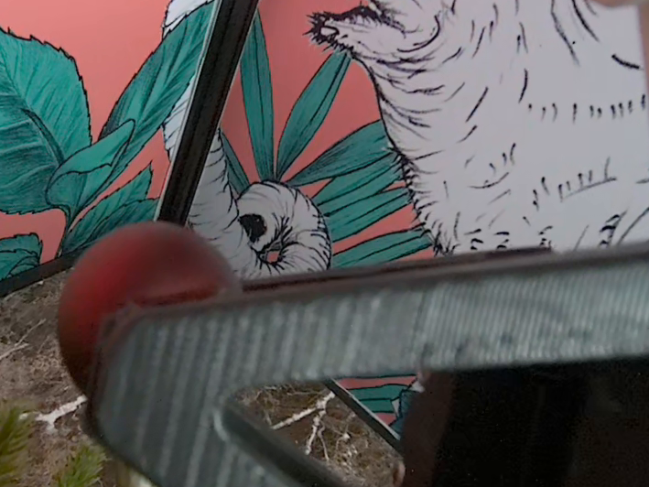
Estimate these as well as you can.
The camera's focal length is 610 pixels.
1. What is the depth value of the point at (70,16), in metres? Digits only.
0.532
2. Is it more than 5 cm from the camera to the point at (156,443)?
yes
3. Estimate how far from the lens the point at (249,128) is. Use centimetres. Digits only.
75.8
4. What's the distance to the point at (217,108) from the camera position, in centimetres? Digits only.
76.1
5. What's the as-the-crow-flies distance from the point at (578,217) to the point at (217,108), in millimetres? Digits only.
402
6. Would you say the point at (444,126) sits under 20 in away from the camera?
no
